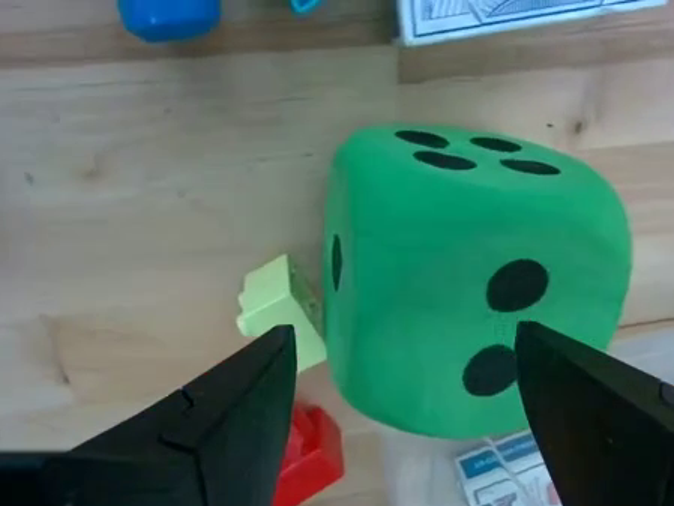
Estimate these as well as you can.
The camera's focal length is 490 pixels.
Viewing the camera frame correctly, on which side of the gripper is the pale green block located at (x=276, y=299), left or right? -> left
Tap the green die located at (x=478, y=225) on its right side, camera view. Does the green die located at (x=478, y=225) end up closer or farther, relative to the pale green block located at (x=276, y=299)? -> closer
